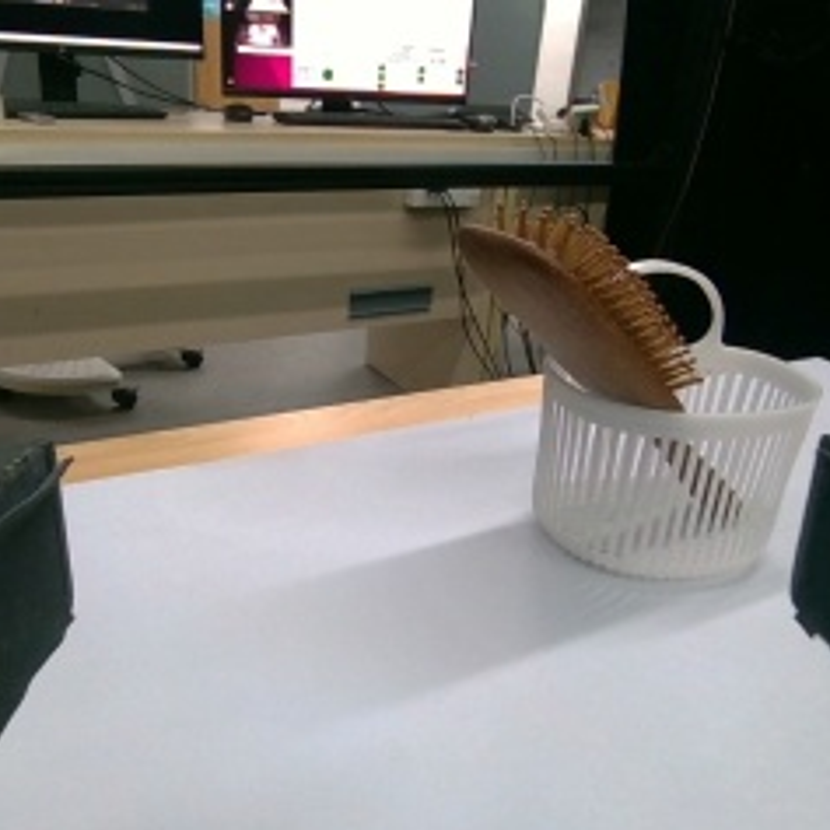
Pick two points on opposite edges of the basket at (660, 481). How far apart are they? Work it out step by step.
Physical size ≈ 12.2 cm
Opposite edges: (548, 382), (788, 470)
Apparent size = √((788 - 548)² + (470 - 382)²) = 256 px
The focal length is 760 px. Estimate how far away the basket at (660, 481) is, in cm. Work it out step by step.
Depth = focal length · physical size / apparent size = 760 · 12.2 / 256 = 36.2 cm
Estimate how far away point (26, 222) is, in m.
1.323
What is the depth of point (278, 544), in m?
0.398
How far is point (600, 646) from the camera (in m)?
0.337
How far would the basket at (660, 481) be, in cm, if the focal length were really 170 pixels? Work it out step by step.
Depth = focal length · physical size / apparent size = 170 · 12.2 / 256 = 8.1 cm
